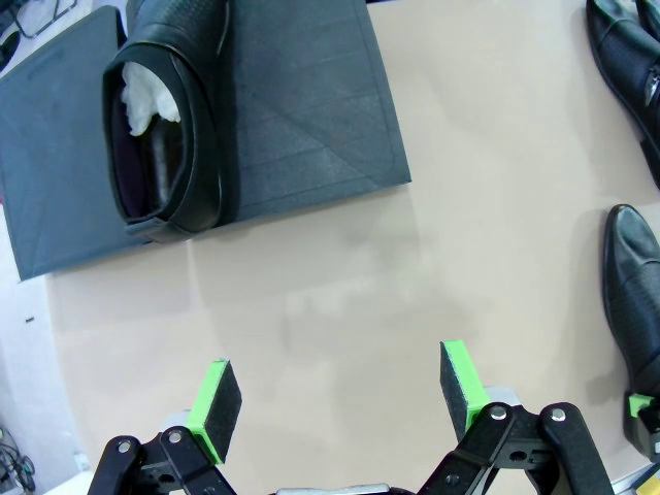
**Question:** Please estimate how far the spot at [113, 172] lies from the matte-black stand located at [309, 114].
a. 6.0 inches b. 11.9 inches c. 8.5 inches d. 16.9 inches
**Answer:** a

**Question:** Find the real distance, not the image one, between the spot at [485, 124] and the spot at [129, 454].
a. 3.3 inches b. 14.7 inches c. 6.9 inches
**Answer:** b

**Question:** Depth to the matte-black stand located at [309, 114], please.
a. 30.7 inches b. 18.3 inches c. 10.9 inches
**Answer:** c

